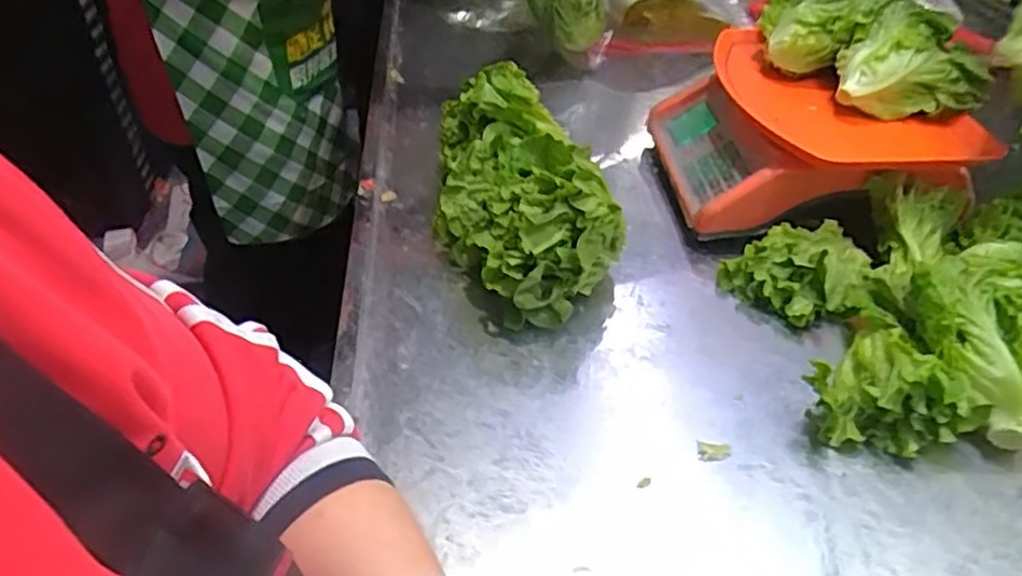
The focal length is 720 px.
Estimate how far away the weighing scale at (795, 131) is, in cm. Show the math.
Endpoints: (678, 205), (1007, 144)
True size ≈ 38.1 cm
Size in the image = sqrt((1007 - 678)^2 + (205 - 144)^2) = 335 px
Distance = focal length * true size / size in the image = 720 * 38.1 / 335 = 81.9 cm
